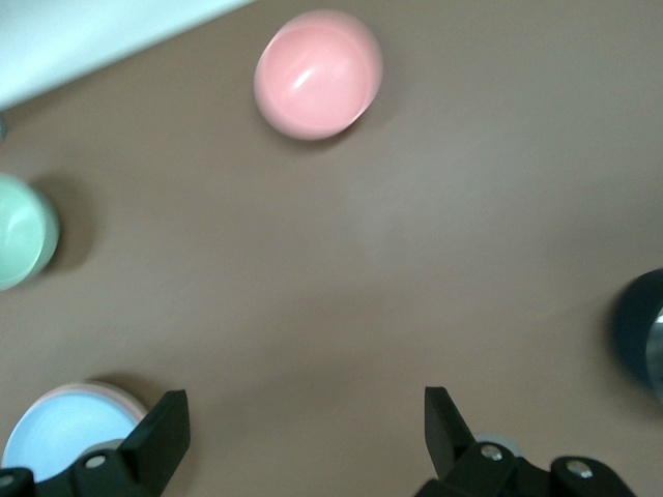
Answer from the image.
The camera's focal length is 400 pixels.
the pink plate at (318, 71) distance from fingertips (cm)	43
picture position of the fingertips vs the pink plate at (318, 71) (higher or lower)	lower
